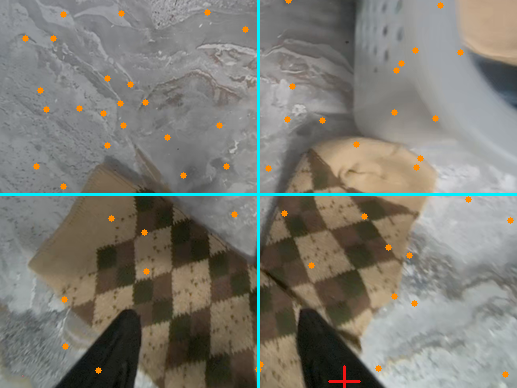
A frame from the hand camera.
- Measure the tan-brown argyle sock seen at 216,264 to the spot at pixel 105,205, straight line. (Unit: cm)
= 7
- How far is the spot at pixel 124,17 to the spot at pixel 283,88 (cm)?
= 11
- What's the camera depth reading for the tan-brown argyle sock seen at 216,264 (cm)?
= 15
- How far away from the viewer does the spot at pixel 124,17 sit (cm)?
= 16
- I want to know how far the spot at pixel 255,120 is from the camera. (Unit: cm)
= 17
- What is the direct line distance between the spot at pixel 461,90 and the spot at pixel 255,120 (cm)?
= 11
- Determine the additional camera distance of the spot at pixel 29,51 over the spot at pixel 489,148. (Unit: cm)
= 7
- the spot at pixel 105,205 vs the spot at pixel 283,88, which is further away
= spot at pixel 283,88
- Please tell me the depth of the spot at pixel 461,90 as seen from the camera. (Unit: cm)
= 7
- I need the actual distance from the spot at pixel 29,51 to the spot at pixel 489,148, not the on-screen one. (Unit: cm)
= 23
